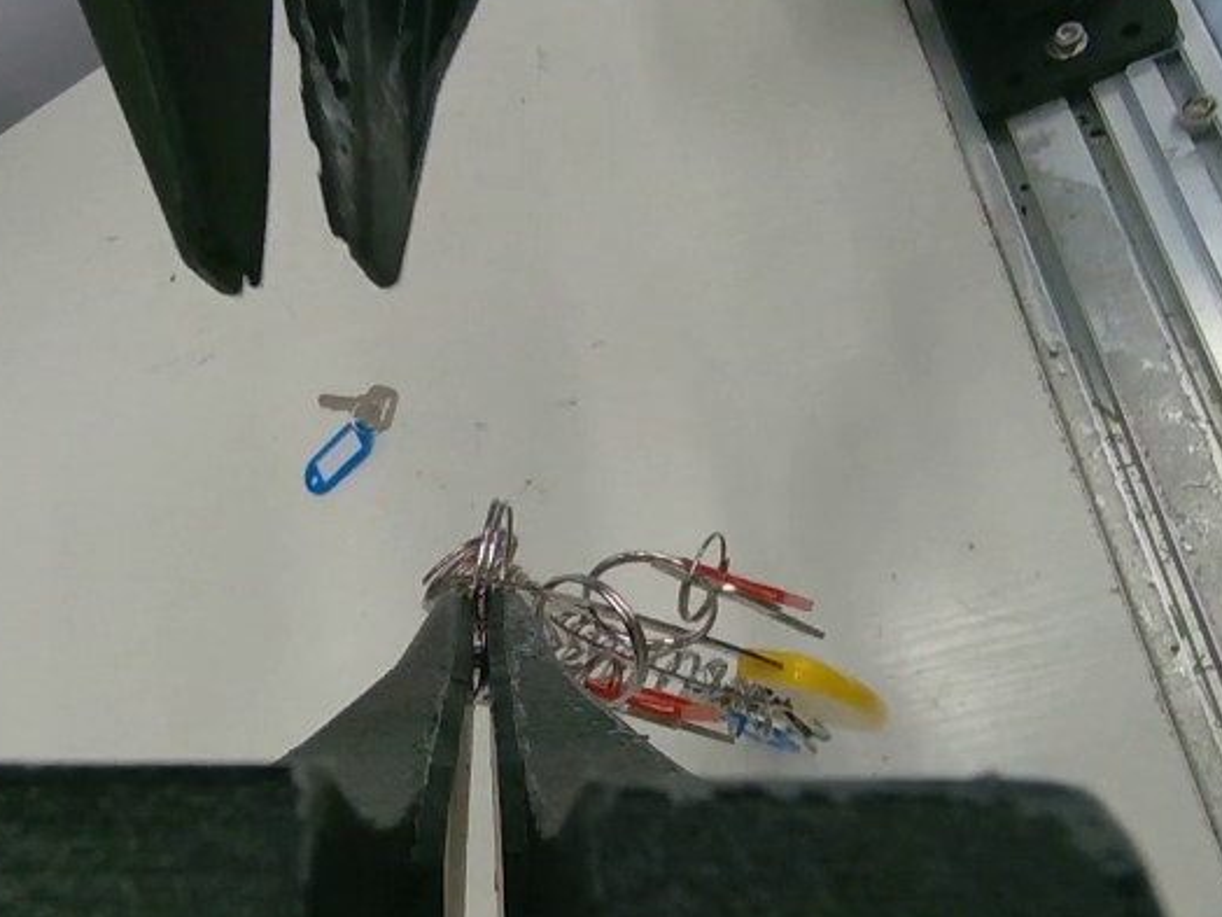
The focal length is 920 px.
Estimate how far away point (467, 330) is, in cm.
46.9
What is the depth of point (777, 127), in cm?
41.4
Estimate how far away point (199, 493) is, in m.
0.534
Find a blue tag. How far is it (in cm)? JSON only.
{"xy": [350, 446], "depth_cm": 48.6}
